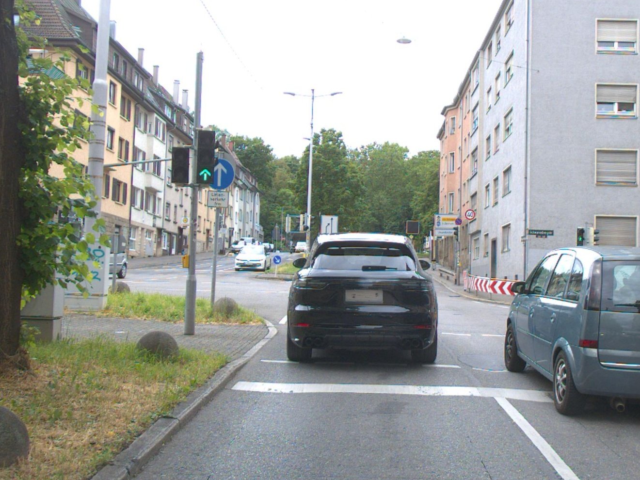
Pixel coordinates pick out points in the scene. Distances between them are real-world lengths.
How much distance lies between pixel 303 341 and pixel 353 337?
0.60 meters

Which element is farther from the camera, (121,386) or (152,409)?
(121,386)

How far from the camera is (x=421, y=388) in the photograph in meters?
8.41

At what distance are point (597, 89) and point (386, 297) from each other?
26795 mm

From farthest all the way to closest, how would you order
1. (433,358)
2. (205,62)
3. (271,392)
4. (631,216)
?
1. (631,216)
2. (205,62)
3. (433,358)
4. (271,392)

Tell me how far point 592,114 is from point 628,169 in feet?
9.00

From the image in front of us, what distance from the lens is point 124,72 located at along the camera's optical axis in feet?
197

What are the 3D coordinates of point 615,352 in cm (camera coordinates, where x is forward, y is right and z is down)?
(680, 261, 95)

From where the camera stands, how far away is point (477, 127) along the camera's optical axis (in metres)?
49.6

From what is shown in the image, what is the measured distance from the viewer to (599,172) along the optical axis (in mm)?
32602

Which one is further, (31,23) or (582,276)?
(582,276)

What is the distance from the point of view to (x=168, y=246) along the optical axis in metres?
72.4

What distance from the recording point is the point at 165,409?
6.62 meters

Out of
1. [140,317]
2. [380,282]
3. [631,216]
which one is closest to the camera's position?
[380,282]

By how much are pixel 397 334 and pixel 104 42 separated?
32.5 ft

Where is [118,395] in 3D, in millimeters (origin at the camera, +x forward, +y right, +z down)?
(6865, -1723, 1272)

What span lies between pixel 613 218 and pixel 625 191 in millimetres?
1218

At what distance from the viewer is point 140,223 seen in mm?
63055

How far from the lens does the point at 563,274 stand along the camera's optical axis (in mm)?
8290

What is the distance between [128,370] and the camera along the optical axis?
7.84 metres

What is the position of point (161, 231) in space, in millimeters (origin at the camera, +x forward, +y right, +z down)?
(69725, -13898, -733)

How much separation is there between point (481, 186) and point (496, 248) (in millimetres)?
5772

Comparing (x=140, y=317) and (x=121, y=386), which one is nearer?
(x=121, y=386)
